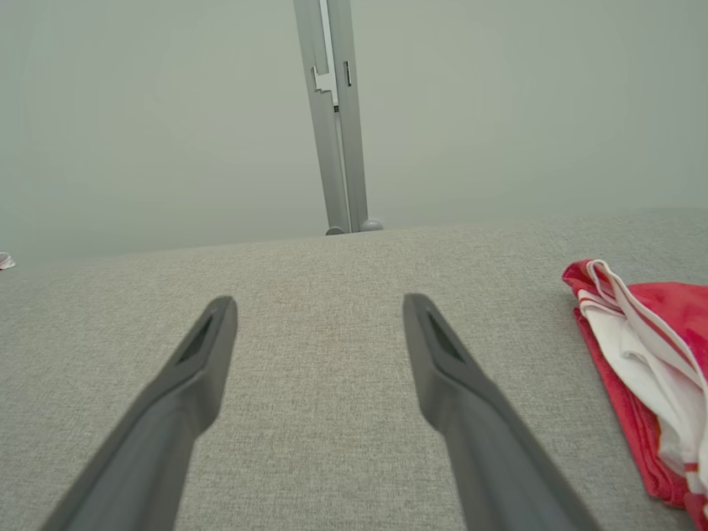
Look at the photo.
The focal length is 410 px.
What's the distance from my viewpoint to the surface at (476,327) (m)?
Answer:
Roughly 0.293 meters
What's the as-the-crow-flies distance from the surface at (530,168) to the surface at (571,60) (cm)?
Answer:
Roughly 15.8 centimeters
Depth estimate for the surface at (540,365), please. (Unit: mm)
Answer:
Roughly 260 millimeters
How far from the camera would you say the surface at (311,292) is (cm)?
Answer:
Roughly 34.4 centimeters
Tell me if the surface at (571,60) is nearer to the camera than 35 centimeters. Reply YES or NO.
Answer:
NO
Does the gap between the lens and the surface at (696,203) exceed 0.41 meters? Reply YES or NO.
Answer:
YES
